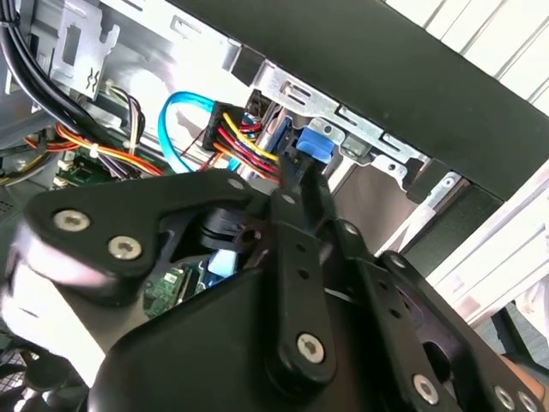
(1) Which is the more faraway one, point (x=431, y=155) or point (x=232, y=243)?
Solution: point (x=431, y=155)
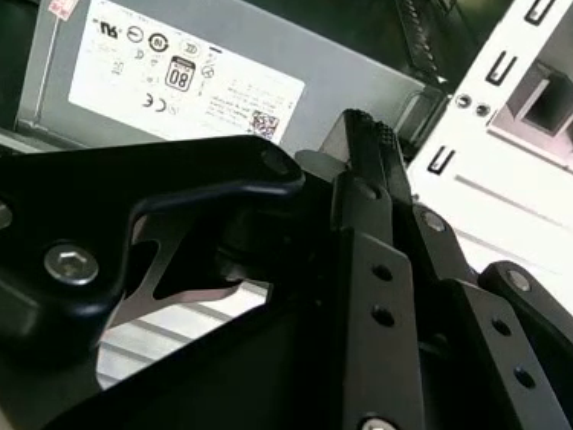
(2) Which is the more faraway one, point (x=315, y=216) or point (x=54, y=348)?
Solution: point (x=315, y=216)
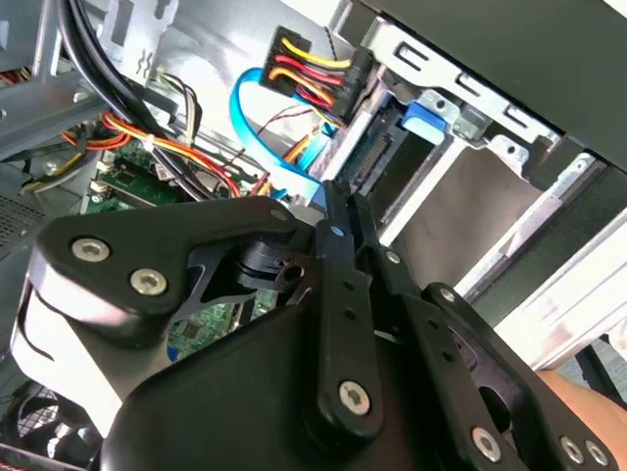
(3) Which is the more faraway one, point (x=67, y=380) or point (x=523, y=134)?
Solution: point (x=523, y=134)
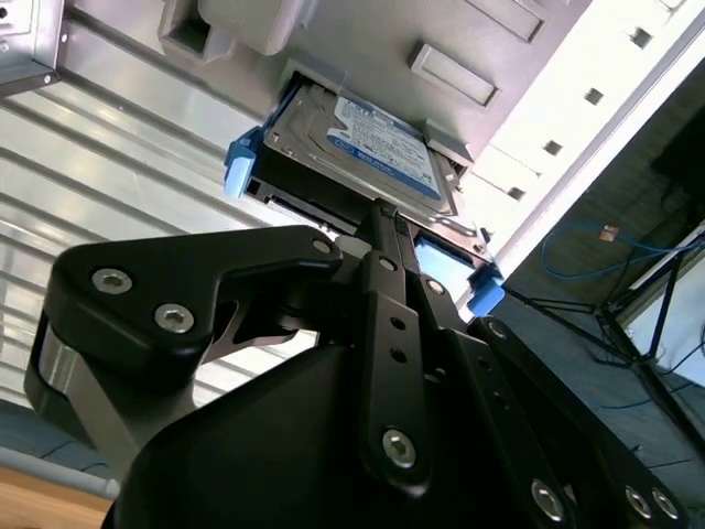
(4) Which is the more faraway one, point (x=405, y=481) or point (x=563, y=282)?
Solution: point (x=563, y=282)
